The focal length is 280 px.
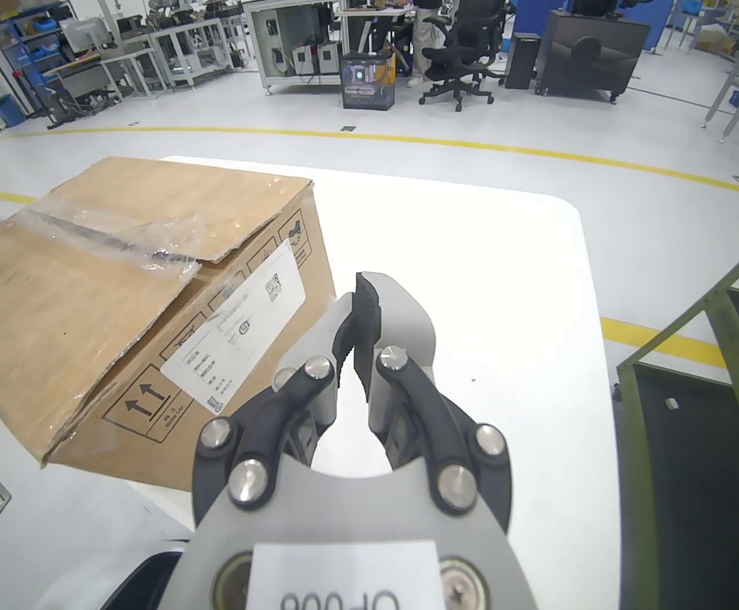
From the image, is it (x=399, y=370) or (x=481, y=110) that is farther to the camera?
(x=481, y=110)

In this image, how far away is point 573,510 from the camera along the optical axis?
0.663 feet

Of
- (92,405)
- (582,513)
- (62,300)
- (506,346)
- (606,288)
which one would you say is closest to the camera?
(92,405)

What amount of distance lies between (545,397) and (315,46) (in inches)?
140.27

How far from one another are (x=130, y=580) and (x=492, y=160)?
2.27 m

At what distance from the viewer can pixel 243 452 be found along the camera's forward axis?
0.204ft

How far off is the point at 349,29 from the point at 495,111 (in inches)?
59.92

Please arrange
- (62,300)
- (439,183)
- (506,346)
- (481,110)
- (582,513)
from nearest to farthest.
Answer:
(62,300) → (582,513) → (506,346) → (439,183) → (481,110)

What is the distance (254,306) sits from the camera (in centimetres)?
20.4

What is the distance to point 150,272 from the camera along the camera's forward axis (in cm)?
16.5

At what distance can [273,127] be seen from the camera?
7.908ft

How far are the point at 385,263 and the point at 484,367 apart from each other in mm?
188

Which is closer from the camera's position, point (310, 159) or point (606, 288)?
point (606, 288)

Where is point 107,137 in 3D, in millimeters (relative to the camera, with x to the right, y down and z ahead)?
(-2713, -1750, 2817)

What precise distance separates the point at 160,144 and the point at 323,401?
3328 millimetres

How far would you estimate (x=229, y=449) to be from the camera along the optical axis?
0.07 meters

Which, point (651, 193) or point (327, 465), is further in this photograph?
point (651, 193)

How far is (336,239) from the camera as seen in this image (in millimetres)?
440

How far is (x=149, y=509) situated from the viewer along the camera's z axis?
733mm

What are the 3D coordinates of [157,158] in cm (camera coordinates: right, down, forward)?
(-170.1, -119.1, 227.3)

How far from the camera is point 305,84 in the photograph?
286.2 centimetres

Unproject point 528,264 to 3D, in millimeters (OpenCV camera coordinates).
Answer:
(232, -46, 368)

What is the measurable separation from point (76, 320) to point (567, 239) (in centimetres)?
53.6
